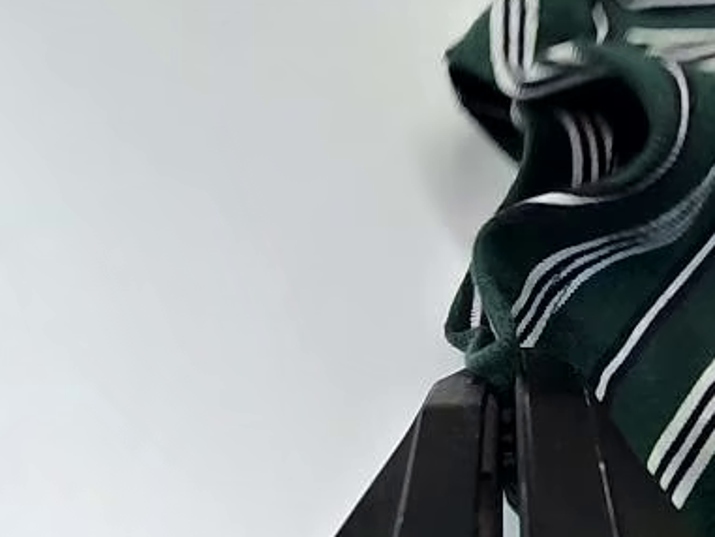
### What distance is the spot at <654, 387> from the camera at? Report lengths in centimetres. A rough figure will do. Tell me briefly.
It's about 10 centimetres away.

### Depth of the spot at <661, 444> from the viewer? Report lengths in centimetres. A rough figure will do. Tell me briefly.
It's roughly 9 centimetres from the lens.

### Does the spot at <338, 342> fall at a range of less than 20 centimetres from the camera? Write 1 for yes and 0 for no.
1

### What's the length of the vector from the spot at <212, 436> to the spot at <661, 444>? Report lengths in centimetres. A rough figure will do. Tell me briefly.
Best guess: 9 centimetres.

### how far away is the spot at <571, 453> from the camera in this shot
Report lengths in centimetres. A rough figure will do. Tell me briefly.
6 centimetres, roughly.

